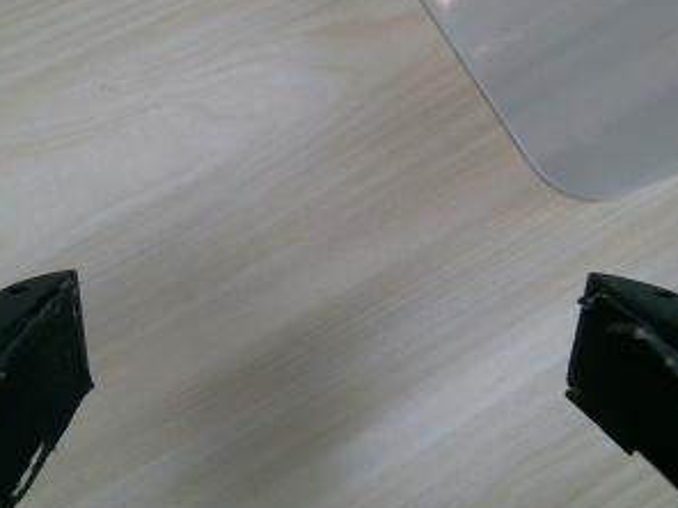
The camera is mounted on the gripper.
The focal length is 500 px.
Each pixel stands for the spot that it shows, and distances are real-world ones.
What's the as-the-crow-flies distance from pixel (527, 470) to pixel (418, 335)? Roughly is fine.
6 centimeters

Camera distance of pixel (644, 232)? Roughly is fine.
20 centimeters

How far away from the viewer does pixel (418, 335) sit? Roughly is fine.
18 centimeters

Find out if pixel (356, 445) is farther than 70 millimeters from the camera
yes

